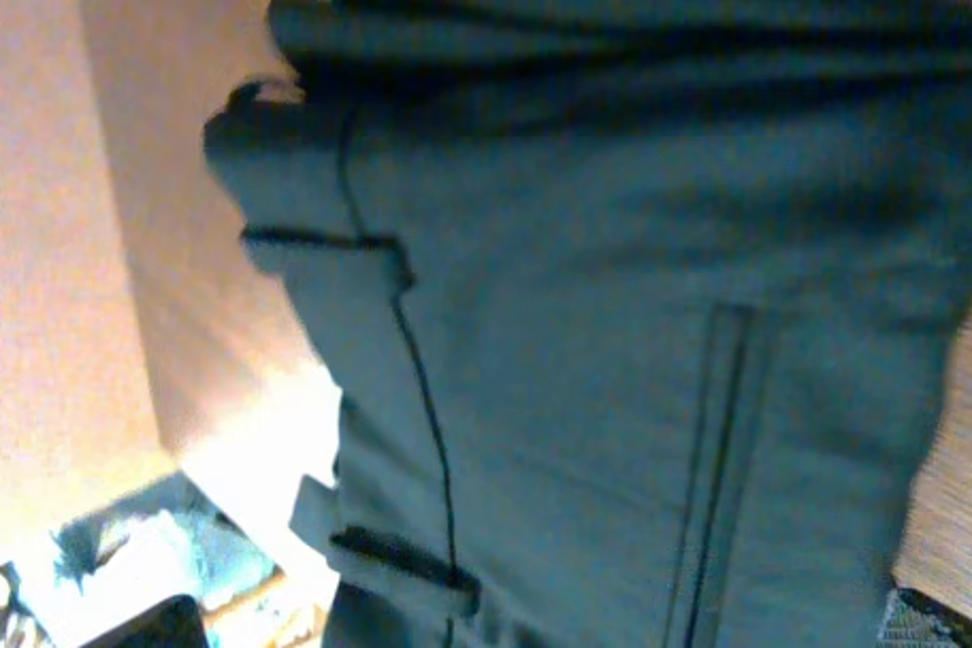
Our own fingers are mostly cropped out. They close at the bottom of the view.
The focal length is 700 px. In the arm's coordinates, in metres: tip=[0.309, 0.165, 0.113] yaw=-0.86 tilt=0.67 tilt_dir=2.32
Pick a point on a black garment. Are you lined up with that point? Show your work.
Black garment: pixel (621, 216)
Spot straight below the gripper: (751, 431)
Gap right in the image ~ -0.027 m
Gap up in the image ~ 0.042 m
Image right, in the arm's axes = (cos(yaw), sin(yaw)) = (cos(-0.86), sin(-0.86)) = (0.652, -0.758)
Image up, in the arm's axes = (-sin(yaw), cos(yaw)) = (0.758, 0.652)
Move = gap right * image right + gap up * image up = -0.027 * (0.652, -0.758) + 0.042 * (0.758, 0.652) = (0.014, 0.048) m
New position = tip + move = (0.309, 0.165) + (0.014, 0.048) = (0.323, 0.213) m
Distance to move = sqrt(0.014**2 + 0.048**2) = 0.050 m
Lined up (within 0.02 m)? 0.050 >= 0.02, so no
